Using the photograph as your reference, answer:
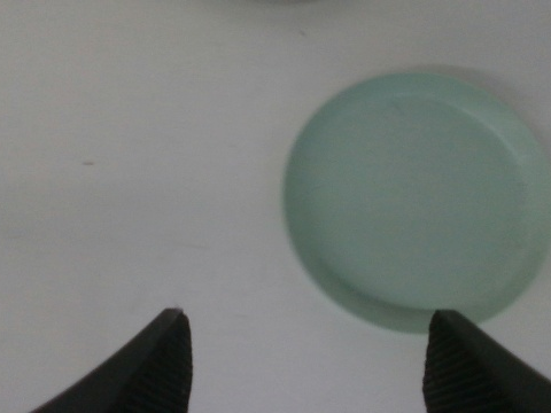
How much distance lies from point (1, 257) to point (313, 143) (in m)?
0.230

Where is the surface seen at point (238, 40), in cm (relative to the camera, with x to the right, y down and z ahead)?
(-2.9, -12.8, 40.3)

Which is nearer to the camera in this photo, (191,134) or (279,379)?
(279,379)

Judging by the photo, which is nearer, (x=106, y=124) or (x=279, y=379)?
(x=279, y=379)

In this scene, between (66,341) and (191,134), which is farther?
(191,134)

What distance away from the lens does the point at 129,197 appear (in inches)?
14.62

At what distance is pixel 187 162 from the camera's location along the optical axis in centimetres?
37.8

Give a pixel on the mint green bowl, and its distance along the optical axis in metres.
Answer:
(419, 201), 0.371 metres

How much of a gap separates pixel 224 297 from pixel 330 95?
16.9 centimetres

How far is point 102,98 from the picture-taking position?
15.34 inches

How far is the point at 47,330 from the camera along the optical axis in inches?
13.69

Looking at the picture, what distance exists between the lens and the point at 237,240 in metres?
0.365

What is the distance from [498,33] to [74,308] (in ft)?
1.229

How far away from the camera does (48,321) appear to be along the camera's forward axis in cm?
34.9

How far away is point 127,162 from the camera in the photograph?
378 mm

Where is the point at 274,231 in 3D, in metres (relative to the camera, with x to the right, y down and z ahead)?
(0.000, 0.017, 0.367)

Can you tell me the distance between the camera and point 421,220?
1.207ft

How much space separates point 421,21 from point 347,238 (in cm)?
18.6
